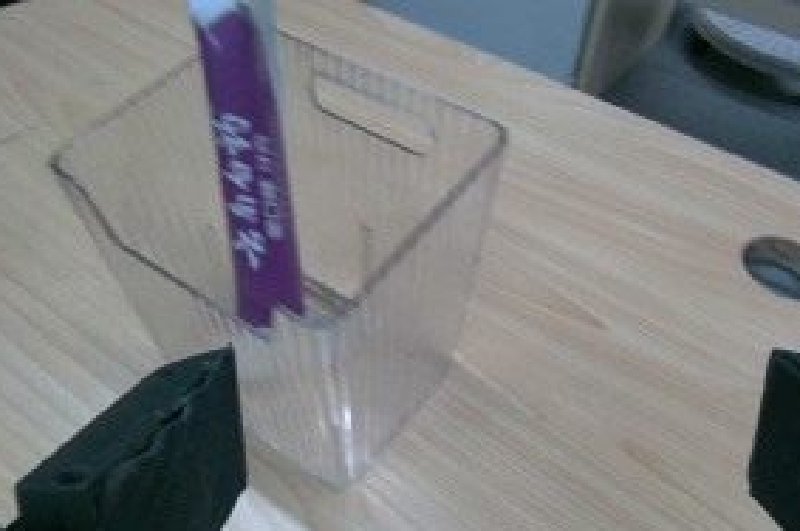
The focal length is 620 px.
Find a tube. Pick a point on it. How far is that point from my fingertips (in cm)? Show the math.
Where the fingertips would meet: at (494, 374), depth: about 11.2 cm
Tube: at (250, 185), depth: about 20.8 cm
Ahead = object depth - fingertip depth = 20.8 - 11.2 = 9.6 cm
Right of the fingertips: about -7.5 cm
Down from the fingertips: about -5.8 cm
Straight-line distance = sqrt(ahead^2 + right^2 + down^2) = sqrt(9.6^2 + (-7.5)^2 + (-5.8)^2) = 13.5 cm
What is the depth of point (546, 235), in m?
0.333
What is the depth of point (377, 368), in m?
0.192
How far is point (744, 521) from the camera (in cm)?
23.8
